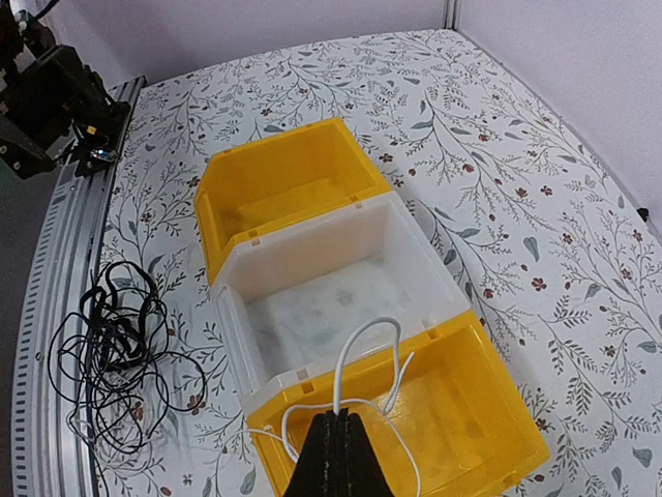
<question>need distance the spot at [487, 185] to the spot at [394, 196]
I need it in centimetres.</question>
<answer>Just about 17.6 cm.</answer>
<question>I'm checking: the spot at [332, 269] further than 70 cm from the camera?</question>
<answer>Nope</answer>
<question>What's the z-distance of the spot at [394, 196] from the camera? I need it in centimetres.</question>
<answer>About 29.0 cm from the camera.</answer>
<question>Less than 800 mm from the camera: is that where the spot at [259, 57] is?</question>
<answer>Yep</answer>
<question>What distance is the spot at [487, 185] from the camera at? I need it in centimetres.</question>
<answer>The camera is 39.7 cm from the spot at [487, 185].</answer>
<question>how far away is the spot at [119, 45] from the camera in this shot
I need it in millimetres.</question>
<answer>Depth: 574 mm.</answer>
